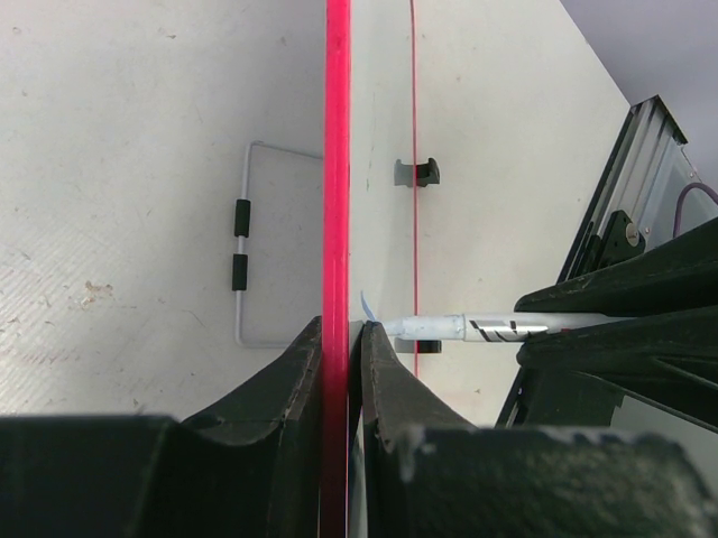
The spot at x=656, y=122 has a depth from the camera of 68.5 centimetres.
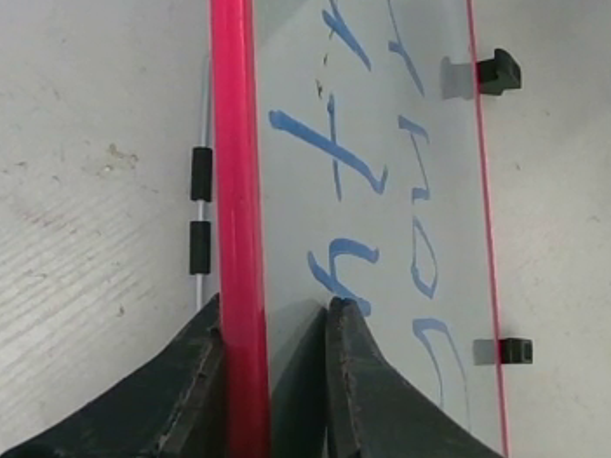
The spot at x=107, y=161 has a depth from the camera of 37.0 centimetres.
